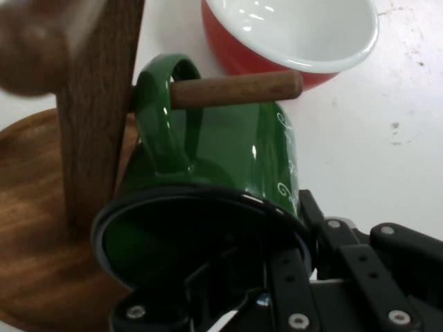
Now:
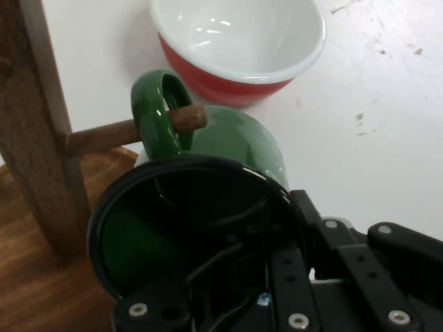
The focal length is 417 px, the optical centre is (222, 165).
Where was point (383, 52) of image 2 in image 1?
[421, 64]
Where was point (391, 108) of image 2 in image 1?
[426, 123]
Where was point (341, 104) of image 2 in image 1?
[378, 110]
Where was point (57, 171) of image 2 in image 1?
[115, 127]
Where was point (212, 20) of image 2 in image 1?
[256, 3]
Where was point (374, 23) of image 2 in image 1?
[414, 33]
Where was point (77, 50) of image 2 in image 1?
hidden
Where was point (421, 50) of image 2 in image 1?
out of view
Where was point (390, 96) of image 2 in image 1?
[426, 110]
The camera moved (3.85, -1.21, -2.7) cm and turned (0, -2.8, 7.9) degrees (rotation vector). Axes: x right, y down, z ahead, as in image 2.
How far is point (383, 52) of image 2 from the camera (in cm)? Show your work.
In image 1: (421, 64)
Lens distortion: small
Without the rotation = (421, 64) rotated by (0, 2.8, -7.9) degrees = (430, 33)
Shift in x = 430 - 383 = 47 px
Pixels from centre = 430 - 222 = 208 px
Depth = (focal length × move right - pixels from centre × move ahead) / shift = (417 × 3.85 - 208 × (-2.7)) / 47 = (1605.45 - (-561.6)) / 47 = 2167.05 / 47 = 46.1 cm
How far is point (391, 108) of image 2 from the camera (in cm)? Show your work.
In image 1: (426, 123)
Lens distortion: small
Without the rotation = (426, 123) rotated by (0, 2.8, -7.9) degrees = (444, 92)
Shift in x = 444 - 391 = 53 px
Pixels from centre = 444 - 222 = 222 px
Depth = (focal length × move right - pixels from centre × move ahead) / shift = (417 × 3.85 - 222 × (-2.7)) / 53 = (1605.45 - (-599.4)) / 53 = 2204.85 / 53 = 41.6 cm
